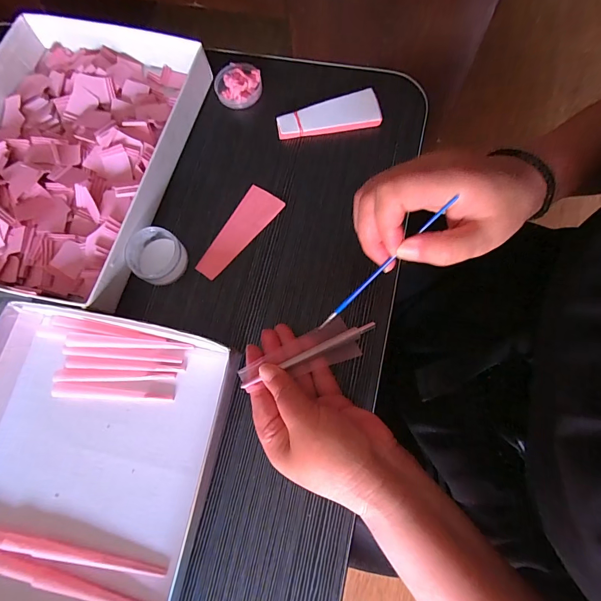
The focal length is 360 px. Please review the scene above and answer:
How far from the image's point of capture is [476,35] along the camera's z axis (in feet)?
2.020

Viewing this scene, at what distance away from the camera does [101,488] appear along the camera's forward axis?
308mm

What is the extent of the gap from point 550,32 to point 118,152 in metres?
1.267

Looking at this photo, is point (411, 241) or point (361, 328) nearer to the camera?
point (411, 241)

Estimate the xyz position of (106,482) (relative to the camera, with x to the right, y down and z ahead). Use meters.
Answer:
(-0.168, 0.157, 0.309)

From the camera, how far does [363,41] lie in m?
0.649

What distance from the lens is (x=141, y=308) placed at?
0.343 meters

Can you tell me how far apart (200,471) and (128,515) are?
0.227ft

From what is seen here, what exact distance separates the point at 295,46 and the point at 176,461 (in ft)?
2.431

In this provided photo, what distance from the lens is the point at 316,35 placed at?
2.157 feet

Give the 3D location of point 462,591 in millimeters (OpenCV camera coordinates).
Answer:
(96, 172, 210)

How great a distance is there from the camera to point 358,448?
0.236m

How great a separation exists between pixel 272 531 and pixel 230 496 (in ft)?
0.145

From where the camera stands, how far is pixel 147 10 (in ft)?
2.547

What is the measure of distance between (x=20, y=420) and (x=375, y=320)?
1.107 ft

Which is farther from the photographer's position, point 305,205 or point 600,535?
point 305,205

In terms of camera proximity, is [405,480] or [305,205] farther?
[305,205]

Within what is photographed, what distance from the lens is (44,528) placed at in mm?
299

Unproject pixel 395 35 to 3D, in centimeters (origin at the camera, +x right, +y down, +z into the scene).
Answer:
(16.6, -46.3, 62.4)

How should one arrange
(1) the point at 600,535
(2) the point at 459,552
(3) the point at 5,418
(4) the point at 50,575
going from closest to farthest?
(1) the point at 600,535 < (2) the point at 459,552 < (4) the point at 50,575 < (3) the point at 5,418

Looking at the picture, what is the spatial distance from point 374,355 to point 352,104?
271mm

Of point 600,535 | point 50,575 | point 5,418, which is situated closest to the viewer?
point 600,535

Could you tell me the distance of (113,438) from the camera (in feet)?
1.046
